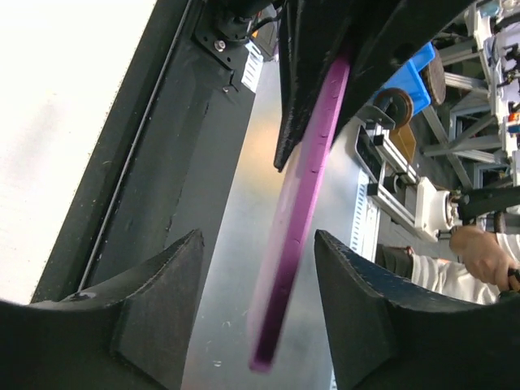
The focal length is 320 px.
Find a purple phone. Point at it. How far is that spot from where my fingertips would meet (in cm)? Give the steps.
Where the fingertips would meet: pixel (258, 236), depth ≈ 14.9 cm
Purple phone: pixel (298, 195), depth ≈ 12.6 cm
Ahead = object depth - fingertip depth = 12.6 - 14.9 = -2.3 cm
Right of the fingertips ≈ 1.6 cm
Down from the fingertips ≈ -1.9 cm
Straight-line distance = √(ahead² + right² + down²) = √((-2.3)² + 1.6² + (-1.9)²) = 3.4 cm
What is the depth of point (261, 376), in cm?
44.2
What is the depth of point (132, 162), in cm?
32.5
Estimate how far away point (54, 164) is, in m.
0.273
